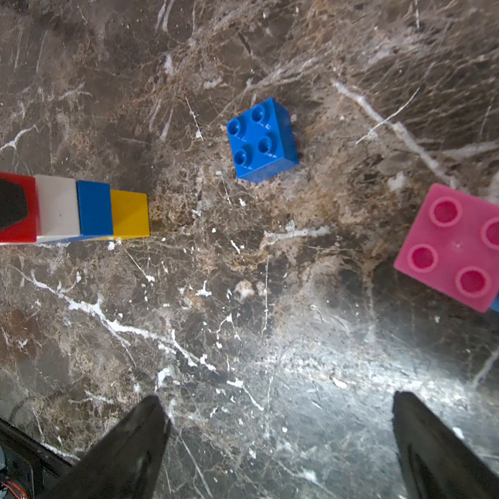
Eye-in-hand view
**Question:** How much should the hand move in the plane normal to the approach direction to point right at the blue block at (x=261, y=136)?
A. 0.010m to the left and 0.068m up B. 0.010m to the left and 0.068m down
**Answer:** A. 0.010m to the left and 0.068m up

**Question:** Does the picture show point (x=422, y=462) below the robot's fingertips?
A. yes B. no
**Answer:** A. yes

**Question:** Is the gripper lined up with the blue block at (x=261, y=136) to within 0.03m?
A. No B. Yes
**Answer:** A. No

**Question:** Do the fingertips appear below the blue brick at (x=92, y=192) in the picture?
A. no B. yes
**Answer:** B. yes

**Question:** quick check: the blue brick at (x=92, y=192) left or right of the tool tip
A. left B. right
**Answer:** A. left

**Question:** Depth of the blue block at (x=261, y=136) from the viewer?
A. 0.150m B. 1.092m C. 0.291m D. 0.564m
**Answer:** A. 0.150m

